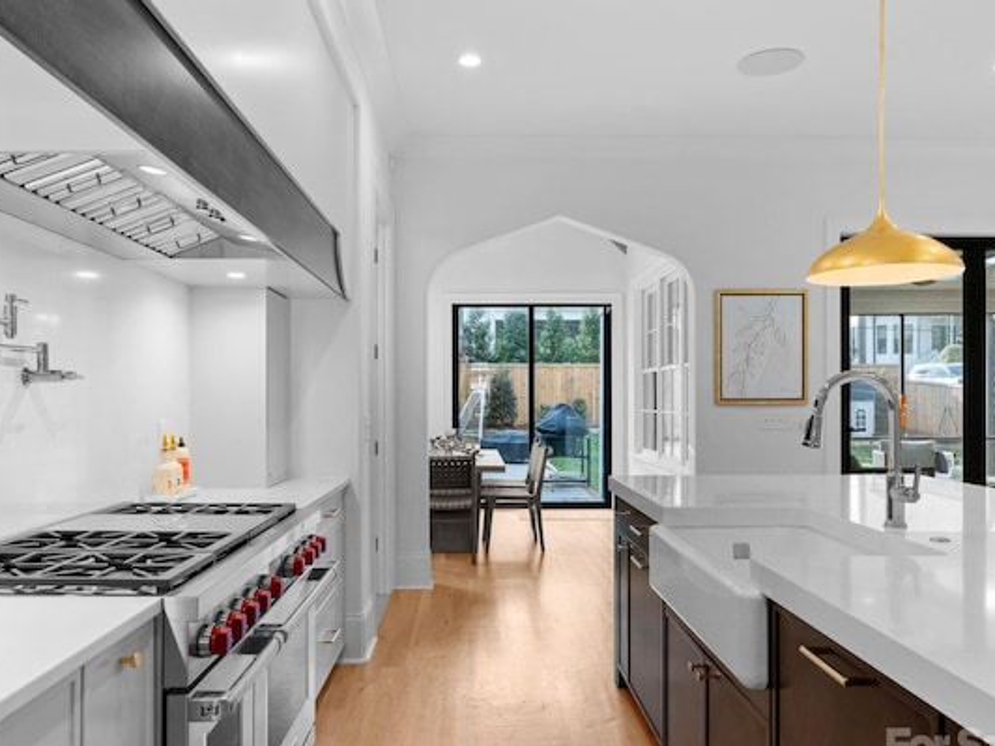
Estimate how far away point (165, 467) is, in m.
2.793
